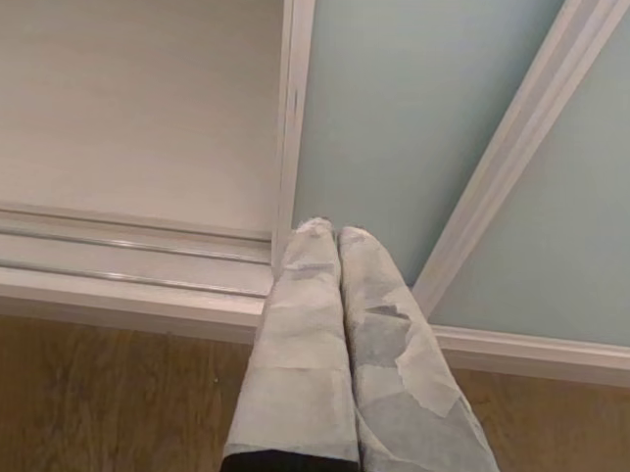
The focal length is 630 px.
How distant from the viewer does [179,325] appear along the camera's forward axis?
74.8 cm

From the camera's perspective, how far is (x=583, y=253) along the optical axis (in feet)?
1.796

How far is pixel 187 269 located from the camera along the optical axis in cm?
72.7

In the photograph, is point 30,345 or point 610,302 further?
point 30,345

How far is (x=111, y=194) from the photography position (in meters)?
0.755

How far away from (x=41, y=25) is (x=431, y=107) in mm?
645

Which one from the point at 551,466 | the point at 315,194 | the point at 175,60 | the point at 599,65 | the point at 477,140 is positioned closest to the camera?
the point at 599,65

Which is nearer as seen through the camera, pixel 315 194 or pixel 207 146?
pixel 315 194

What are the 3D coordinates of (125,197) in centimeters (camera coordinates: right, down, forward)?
(-23.0, -4.6, 75.4)

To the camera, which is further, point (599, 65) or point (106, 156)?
point (106, 156)

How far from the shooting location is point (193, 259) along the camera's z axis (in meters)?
0.735

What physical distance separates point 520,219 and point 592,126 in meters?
0.113

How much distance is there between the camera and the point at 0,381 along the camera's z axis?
2.343ft

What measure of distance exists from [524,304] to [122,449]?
1.530ft

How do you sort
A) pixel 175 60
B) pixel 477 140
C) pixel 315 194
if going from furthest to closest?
pixel 175 60 → pixel 315 194 → pixel 477 140

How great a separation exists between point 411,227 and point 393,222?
19mm

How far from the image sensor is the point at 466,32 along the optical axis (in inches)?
15.93

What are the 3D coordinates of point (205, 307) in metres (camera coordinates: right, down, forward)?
(-0.126, 0.083, 0.710)

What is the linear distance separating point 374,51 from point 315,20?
0.150ft

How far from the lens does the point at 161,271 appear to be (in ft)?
2.370

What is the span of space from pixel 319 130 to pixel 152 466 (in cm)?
43.4

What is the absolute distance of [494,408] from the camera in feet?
2.500

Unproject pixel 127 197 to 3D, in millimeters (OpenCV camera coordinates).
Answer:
(-228, -46, 754)
